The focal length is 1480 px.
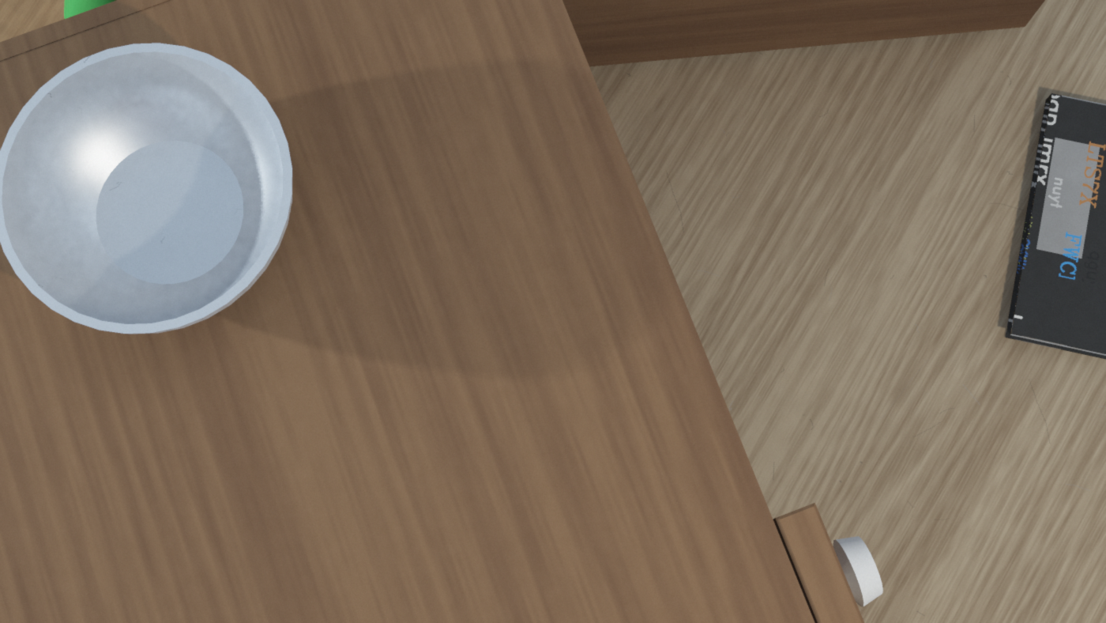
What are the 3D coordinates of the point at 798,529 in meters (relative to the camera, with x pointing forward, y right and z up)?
(0.481, 0.080, -0.071)

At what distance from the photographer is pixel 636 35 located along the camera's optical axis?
2.280 feet

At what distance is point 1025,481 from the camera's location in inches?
27.14

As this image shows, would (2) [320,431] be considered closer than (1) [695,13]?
Yes

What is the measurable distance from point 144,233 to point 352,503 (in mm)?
116

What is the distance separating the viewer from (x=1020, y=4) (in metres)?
0.70

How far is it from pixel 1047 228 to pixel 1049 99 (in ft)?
0.22

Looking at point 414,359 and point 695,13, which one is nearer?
point 414,359

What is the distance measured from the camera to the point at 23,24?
159.0cm

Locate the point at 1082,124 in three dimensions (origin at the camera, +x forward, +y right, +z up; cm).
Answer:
(71.1, 25.4, 9.0)

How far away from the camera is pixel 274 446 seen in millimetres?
490

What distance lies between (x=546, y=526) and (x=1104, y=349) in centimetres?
33.5

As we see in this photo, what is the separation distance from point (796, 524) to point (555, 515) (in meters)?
0.08

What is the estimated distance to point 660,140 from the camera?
72.5 cm

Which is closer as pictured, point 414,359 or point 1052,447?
point 414,359

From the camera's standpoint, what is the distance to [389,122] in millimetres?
511

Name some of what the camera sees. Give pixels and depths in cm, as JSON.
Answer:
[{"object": "bowl", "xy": [144, 189], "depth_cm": 50.4}]

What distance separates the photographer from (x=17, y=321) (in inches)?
19.69
